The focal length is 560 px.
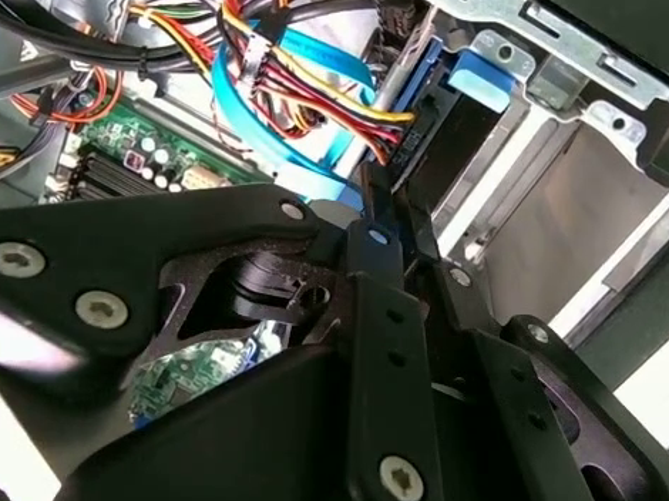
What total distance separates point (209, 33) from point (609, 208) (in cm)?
18.9

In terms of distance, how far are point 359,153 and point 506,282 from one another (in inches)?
5.65

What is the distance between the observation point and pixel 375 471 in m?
0.064

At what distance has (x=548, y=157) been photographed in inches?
12.08

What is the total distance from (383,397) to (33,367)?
4.3 cm

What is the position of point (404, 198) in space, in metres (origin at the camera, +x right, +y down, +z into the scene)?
(0.020, -0.014, 0.155)

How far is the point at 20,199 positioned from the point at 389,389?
1.186 ft

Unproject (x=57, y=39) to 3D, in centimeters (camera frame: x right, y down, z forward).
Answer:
(-11.6, -8.9, 23.6)

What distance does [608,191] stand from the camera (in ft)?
0.707

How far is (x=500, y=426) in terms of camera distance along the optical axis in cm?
8.2

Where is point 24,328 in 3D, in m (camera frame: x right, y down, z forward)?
(-0.035, 0.009, 0.065)

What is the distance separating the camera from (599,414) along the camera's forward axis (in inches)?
4.06

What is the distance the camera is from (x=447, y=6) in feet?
0.431

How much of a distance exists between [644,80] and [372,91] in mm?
108

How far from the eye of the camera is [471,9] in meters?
0.131

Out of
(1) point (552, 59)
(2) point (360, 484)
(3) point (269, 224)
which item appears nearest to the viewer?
(2) point (360, 484)

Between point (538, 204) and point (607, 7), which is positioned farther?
point (538, 204)

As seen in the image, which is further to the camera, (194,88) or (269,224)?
(194,88)

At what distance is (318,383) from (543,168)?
0.263m

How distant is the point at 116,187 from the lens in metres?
0.338

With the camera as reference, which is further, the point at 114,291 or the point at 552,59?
the point at 552,59

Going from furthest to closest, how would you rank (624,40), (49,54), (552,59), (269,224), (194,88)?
(194,88) > (49,54) > (552,59) > (624,40) > (269,224)

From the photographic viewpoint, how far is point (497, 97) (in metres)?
0.145
